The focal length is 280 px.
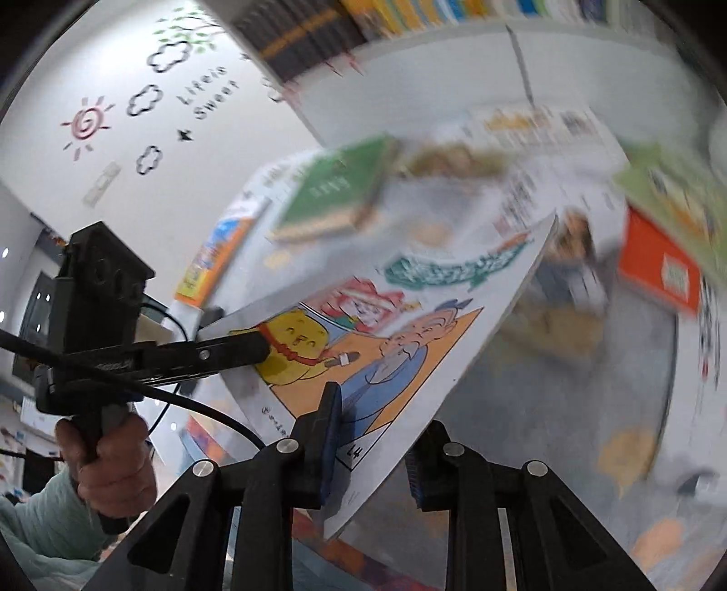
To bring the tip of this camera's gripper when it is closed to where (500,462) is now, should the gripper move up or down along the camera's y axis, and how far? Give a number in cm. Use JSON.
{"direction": "down", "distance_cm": 5.6}

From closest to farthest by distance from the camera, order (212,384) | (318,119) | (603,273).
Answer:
(603,273), (212,384), (318,119)

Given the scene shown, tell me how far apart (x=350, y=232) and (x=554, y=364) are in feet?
0.85

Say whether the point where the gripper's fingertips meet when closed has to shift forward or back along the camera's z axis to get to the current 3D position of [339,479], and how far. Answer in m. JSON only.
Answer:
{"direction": "back", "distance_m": 0.047}

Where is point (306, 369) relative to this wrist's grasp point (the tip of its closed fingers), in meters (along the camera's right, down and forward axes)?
(-0.032, -0.011, 0.015)

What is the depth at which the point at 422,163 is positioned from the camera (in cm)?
32.1

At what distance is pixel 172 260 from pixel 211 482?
1.50 m

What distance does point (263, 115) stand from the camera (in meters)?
1.28

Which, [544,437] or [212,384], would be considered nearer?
[544,437]

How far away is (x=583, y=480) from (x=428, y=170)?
0.35 m

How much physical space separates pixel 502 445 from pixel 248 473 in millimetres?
157

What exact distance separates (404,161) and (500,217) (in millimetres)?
187

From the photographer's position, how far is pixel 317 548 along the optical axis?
17.3 centimetres

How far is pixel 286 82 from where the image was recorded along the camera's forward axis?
42.6 cm

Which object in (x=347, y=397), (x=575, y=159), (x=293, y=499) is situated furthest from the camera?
(x=575, y=159)

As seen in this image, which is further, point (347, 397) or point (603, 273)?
point (603, 273)

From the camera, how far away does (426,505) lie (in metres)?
0.06

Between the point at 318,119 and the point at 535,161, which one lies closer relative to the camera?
the point at 535,161

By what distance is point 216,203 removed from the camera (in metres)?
1.25

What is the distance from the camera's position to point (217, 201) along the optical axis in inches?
49.52

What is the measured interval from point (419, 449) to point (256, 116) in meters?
1.83

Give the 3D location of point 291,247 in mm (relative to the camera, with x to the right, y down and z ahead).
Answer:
(-102, -101, 374)

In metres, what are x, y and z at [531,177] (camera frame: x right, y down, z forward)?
(0.166, -0.142, 0.221)

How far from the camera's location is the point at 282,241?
0.40m

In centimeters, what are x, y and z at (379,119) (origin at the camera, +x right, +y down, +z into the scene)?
(2.8, -39.8, 45.8)

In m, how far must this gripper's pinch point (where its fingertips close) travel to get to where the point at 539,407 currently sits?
0.12

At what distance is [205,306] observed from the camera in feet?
1.48
